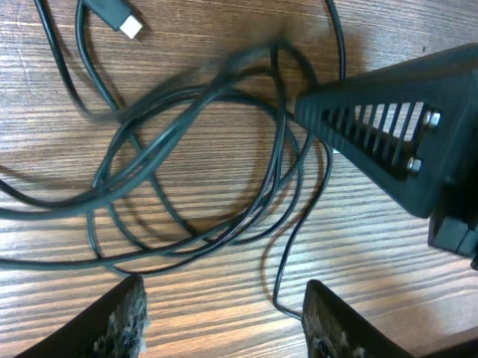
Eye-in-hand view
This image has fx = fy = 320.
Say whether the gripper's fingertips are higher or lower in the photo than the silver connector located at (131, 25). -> lower
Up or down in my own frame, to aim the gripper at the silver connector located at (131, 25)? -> up
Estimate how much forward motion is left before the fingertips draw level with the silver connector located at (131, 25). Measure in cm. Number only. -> 8.0
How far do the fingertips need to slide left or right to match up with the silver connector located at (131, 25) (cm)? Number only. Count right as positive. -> -4.0
